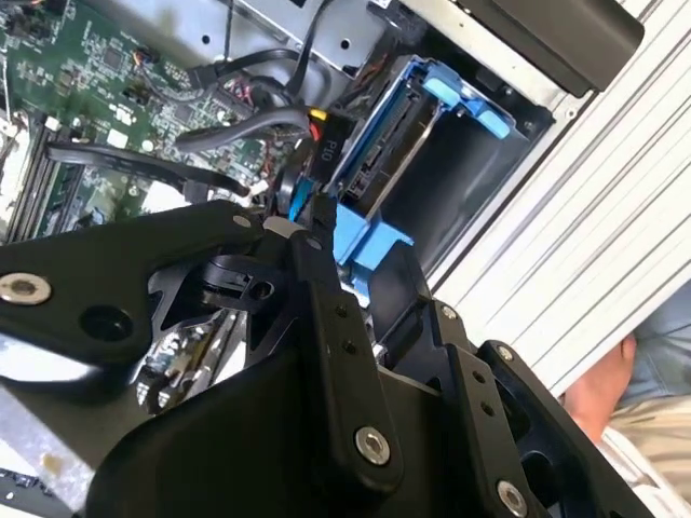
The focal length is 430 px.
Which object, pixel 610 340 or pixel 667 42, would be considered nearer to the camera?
pixel 667 42

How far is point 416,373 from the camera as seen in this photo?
4.31 inches

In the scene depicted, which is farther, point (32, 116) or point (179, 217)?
point (32, 116)

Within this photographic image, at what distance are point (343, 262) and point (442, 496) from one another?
159 millimetres

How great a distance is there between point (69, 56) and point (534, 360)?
497 millimetres

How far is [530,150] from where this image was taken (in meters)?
0.195

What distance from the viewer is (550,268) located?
0.402 metres

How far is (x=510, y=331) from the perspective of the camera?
433 mm

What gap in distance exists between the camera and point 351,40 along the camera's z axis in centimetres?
23.5

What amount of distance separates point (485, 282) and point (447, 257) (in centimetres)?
21.0

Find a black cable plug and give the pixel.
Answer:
[332, 134]

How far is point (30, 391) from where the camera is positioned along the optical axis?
0.059 meters

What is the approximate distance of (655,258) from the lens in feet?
1.308

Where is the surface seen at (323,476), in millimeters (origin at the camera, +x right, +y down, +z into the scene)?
(-3, 31, 60)

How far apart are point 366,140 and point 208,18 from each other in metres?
0.194

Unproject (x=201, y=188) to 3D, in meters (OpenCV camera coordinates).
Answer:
(-0.060, -0.029, 0.179)

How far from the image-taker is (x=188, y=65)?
32.2 centimetres

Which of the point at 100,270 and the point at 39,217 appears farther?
the point at 39,217
